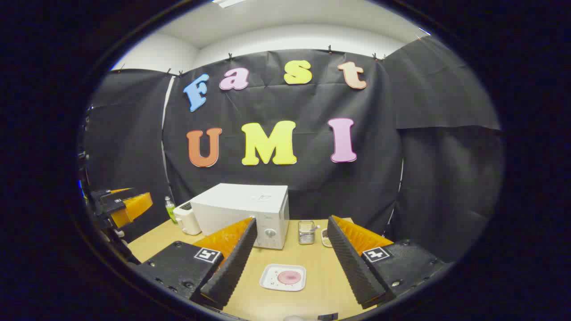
Which one is farther, camera-wise: the spot at column 344, row 126 or the white microwave oven @ column 245, row 211?

spot at column 344, row 126

Relative to the spot at column 233, row 215, how far back does the spot at column 370, row 107 sit, in cm? A rough figure will do. Leave out the unit.

24

Let me know the depth of the white toaster @ column 187, row 218. I need it in cm. A rough figure will do. Leave out the unit.

50

distance from camera to the spot at column 274, row 165, in cm? A rough figure will do. Leave out the unit.

89

By what amount is the spot at column 169, row 183 deeper than the spot at column 218, row 205, in cm? A rough figure will do. Leave out the unit.

32

Does the spot at column 268, row 253 lie beyond 20cm of the camera?

Yes

